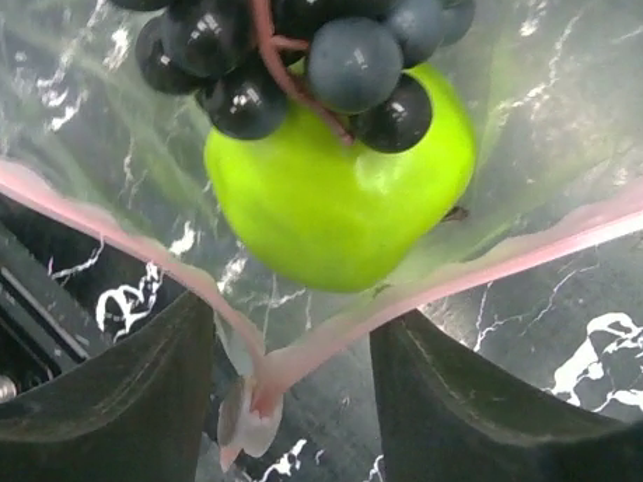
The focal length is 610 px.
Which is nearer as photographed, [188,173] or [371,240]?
[371,240]

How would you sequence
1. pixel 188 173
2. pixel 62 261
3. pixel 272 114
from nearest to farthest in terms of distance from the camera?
pixel 272 114, pixel 188 173, pixel 62 261

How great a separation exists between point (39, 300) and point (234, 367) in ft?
0.446

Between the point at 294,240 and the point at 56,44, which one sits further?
the point at 56,44

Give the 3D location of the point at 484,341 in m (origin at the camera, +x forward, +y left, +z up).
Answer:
(0.316, -0.083, -0.051)

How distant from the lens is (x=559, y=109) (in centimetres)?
28.8

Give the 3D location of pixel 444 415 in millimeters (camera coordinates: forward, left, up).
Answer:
(82, -16, -23)

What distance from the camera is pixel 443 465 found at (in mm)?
83

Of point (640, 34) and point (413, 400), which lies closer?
point (413, 400)

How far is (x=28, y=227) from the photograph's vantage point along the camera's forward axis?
36.9cm

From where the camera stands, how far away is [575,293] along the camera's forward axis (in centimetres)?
30.2

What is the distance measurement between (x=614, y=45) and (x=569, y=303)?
0.403 feet

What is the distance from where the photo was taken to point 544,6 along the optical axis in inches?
11.10

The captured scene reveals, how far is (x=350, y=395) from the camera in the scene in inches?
13.30

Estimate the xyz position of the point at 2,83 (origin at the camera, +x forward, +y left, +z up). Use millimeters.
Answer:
(355, 193, 95)

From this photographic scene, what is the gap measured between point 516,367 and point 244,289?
0.149m

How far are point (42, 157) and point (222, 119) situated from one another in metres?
0.270

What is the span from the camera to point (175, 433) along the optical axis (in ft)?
0.365

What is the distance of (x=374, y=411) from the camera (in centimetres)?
33.7

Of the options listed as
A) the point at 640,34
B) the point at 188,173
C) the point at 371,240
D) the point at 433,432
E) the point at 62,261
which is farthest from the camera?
the point at 62,261

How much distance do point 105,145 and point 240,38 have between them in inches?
10.02

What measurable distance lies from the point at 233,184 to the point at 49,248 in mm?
255

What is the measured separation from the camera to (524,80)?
0.951ft
